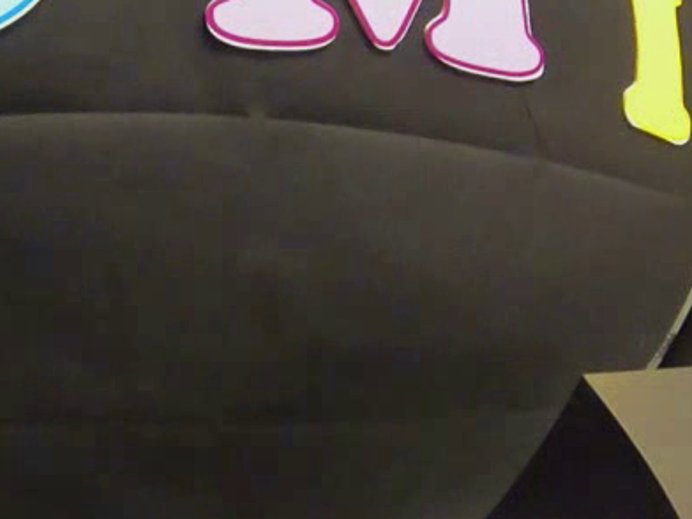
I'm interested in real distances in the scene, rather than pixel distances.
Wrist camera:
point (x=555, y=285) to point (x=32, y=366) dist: 615 mm
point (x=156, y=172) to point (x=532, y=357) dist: 543 mm
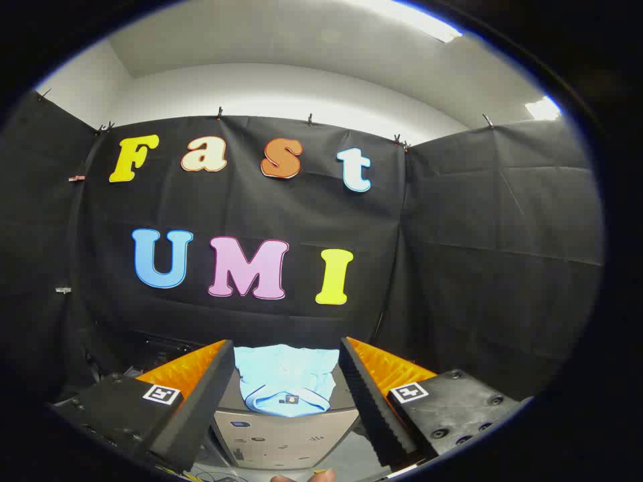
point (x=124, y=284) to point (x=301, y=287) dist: 884 mm
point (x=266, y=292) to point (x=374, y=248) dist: 580 mm
